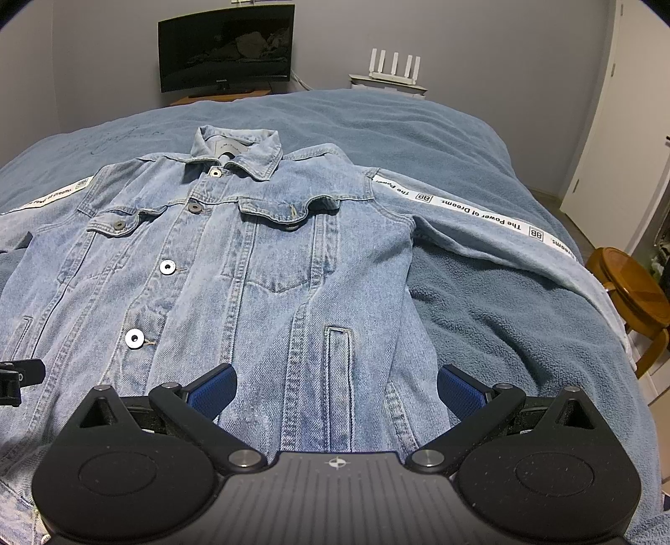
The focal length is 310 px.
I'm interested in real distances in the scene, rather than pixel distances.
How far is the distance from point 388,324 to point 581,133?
274.8cm

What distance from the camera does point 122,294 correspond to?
0.291 metres

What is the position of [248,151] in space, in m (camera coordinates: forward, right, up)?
(0.528, -0.170, 0.261)

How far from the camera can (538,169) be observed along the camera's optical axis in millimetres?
2011

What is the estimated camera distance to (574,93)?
1510 mm

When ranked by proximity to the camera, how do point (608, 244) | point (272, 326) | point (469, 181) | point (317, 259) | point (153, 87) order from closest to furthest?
point (272, 326) < point (317, 259) < point (469, 181) < point (153, 87) < point (608, 244)

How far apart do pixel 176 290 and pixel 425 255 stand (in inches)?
11.68

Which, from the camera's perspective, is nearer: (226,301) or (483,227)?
(226,301)

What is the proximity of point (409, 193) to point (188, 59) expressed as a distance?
65.84 inches

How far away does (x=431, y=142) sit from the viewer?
2.090 feet

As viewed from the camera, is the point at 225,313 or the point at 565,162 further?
the point at 565,162

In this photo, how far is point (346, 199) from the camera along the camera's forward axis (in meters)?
0.425

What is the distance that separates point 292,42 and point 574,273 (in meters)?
1.805

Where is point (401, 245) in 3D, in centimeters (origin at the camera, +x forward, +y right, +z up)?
(38.0, 7.6, 5.9)

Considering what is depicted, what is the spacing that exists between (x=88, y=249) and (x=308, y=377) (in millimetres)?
347

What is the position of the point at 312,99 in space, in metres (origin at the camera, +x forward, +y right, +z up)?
(0.819, -0.084, 0.578)

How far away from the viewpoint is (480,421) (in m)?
0.069

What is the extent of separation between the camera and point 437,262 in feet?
1.255

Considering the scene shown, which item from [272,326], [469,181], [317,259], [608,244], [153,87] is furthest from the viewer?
[608,244]

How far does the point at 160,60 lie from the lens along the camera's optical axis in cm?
119.2

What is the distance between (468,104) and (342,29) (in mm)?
913

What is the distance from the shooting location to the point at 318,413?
0.235 m

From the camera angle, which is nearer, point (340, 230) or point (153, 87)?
point (340, 230)
